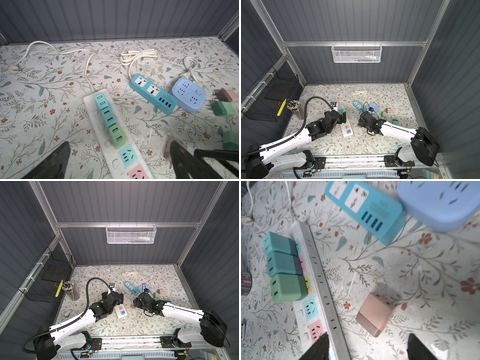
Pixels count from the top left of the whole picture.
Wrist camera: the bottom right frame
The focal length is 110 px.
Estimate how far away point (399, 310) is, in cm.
16.2
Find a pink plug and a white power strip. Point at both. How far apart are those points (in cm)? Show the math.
Pink plug: at (374, 314), depth ~ 15.3 cm
White power strip: at (323, 283), depth ~ 21.9 cm
Difference in the image plane ~ 10.5 cm
Depth difference = 21.9 - 15.3 = 6.6 cm
Straight-line distance = sqrt(difference in the image plane**2 + depth difference**2) = sqrt(10.5**2 + 6.6**2) = 12.4 cm
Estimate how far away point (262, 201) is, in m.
0.406
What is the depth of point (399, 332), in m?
0.161
